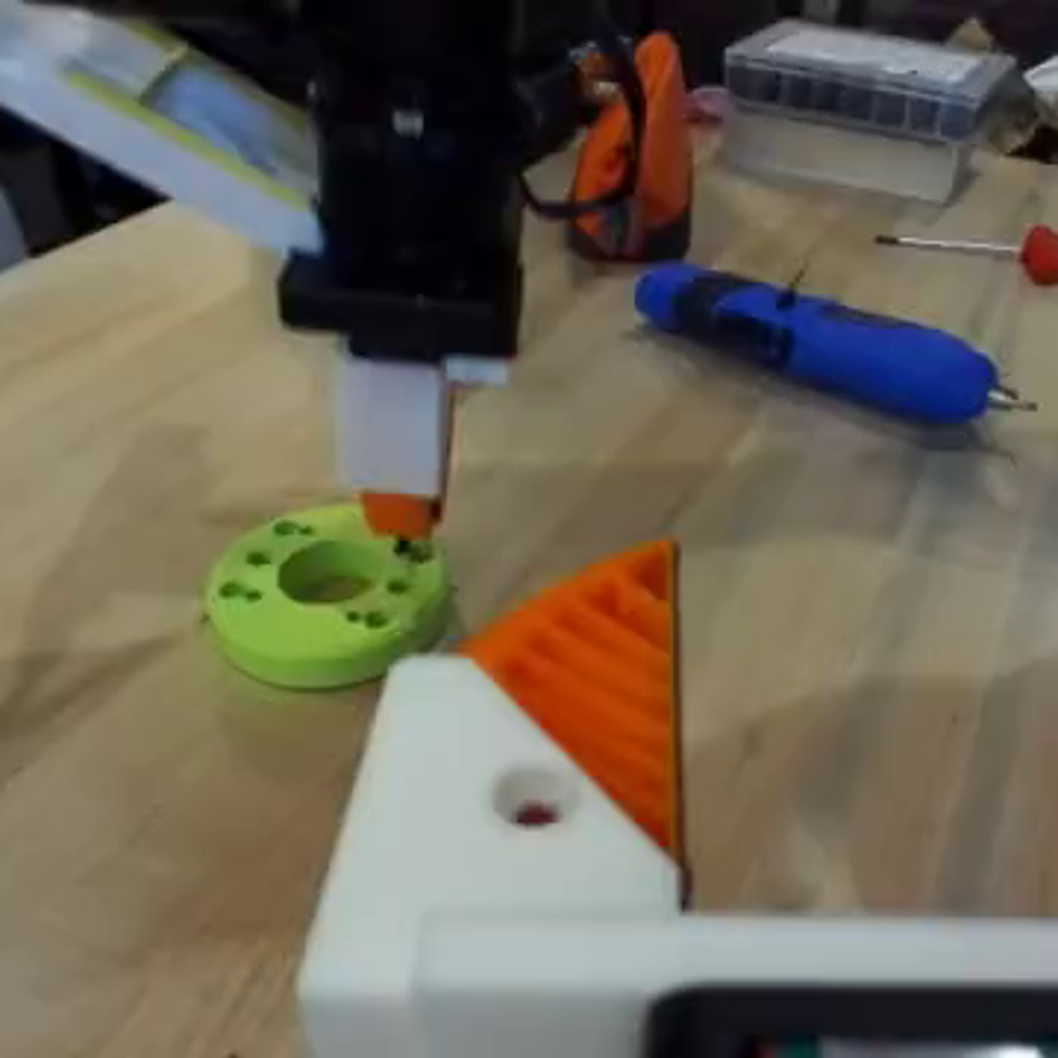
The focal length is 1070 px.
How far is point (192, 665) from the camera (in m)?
0.390
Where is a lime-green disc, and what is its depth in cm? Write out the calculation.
Position in the image: (324, 603)
Edges: (223, 649), (431, 545)
Span in pixels = √((431 − 223)² + (649 − 545)²) = 233 px
Physical span ≈ 8.5 cm
Depth = focal length × physical span ÷ span in pixels = 1070 × 8.5 ÷ 233 = 39.0 cm
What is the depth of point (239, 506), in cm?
46.7
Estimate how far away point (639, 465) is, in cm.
50.9
